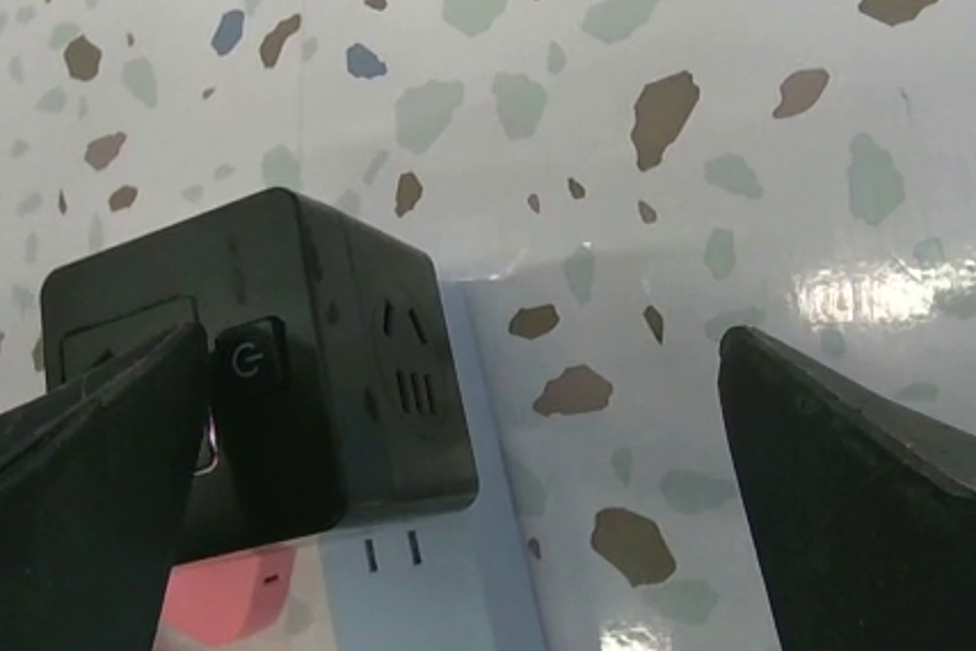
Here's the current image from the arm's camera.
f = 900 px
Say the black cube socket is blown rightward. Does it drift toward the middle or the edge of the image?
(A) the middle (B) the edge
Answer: A
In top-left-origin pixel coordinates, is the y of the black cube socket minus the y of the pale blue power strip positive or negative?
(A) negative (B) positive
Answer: A
